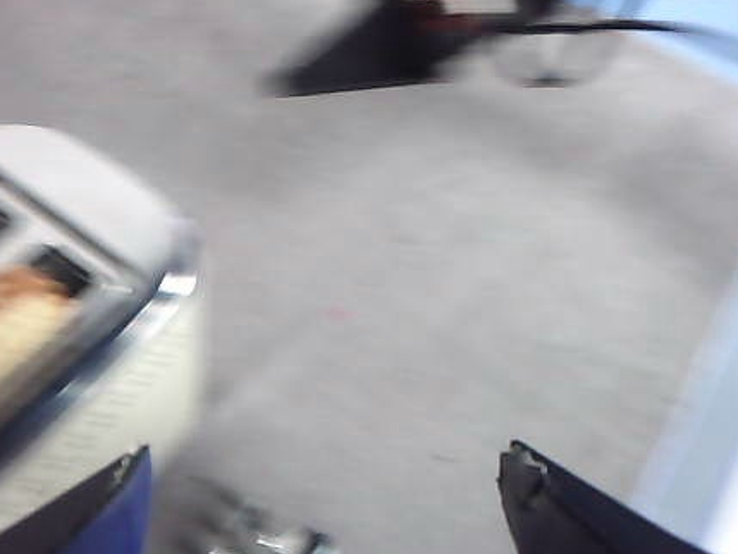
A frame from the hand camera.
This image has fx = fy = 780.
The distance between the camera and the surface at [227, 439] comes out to 20.5 inches.
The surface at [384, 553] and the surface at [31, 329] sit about 10.8 inches from each other.
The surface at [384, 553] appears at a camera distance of 19.5 inches.
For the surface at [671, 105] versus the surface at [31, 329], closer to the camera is the surface at [31, 329].
